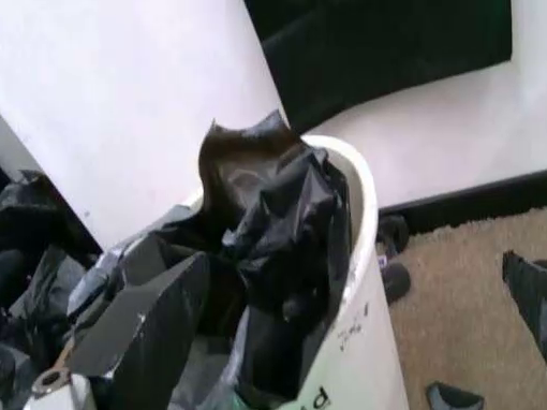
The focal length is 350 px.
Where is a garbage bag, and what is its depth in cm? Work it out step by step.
Pixel: (339, 54)
Endpoints: (268, 64), (491, 64)
Apparent span = 491 − 268 = 223 px
Real span ≈ 28.8 cm
Depth = focal length × real span ÷ apparent span = 350 × 28.8 ÷ 223 = 45.2 cm
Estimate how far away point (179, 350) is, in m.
0.099
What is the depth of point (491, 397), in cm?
42.2
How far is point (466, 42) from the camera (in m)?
0.416
